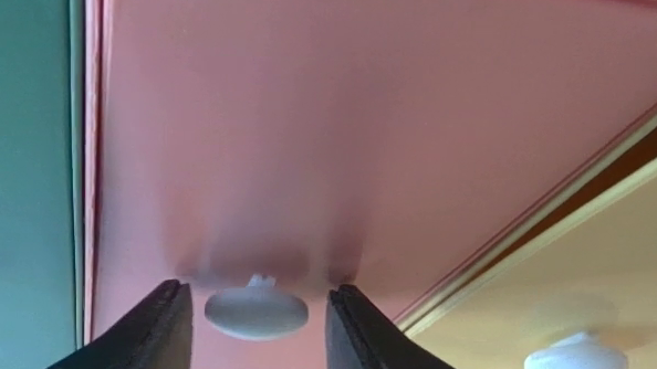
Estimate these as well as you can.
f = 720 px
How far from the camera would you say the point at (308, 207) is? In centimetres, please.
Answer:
11.5 cm.
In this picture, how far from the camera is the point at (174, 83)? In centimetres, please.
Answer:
8.7 cm.
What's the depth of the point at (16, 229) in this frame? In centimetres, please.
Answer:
12.0 cm.
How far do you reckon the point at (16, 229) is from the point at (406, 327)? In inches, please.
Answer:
3.4 in.
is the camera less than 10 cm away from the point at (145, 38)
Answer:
Yes.
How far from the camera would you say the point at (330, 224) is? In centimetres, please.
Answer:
12.0 cm.
